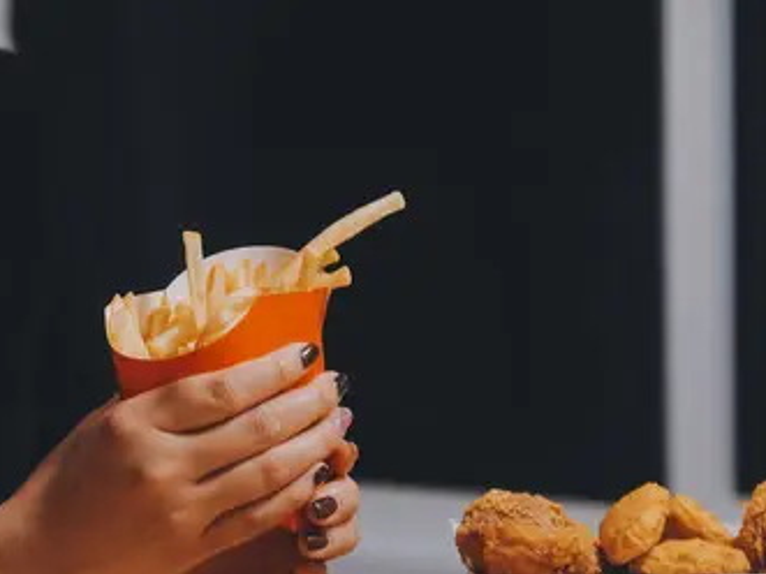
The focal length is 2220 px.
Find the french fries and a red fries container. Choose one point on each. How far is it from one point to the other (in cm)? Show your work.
French fries: pixel (232, 290), depth ≈ 93.4 cm
Red fries container: pixel (241, 336), depth ≈ 92.1 cm
Gap across the image ≈ 2.1 cm
Depth gap = 93.4 - 92.1 = 1.3 cm
Distance = √(gap across the image² + depth gap²) = √(2.1² + 1.3²) = 2.5 cm
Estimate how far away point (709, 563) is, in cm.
94.2
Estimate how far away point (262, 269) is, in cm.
96.1
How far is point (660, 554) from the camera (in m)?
0.95
